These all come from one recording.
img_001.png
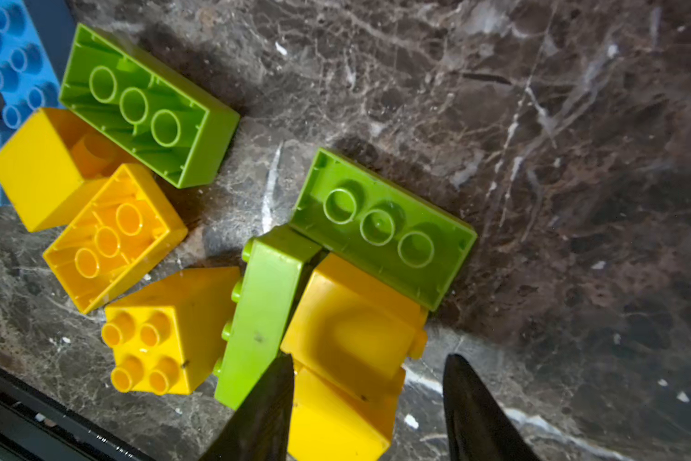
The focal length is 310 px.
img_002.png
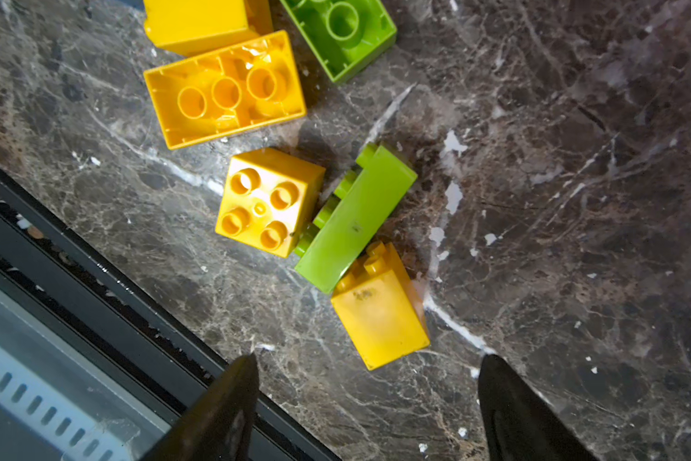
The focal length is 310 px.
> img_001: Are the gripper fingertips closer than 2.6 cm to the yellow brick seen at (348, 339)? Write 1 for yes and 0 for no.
1
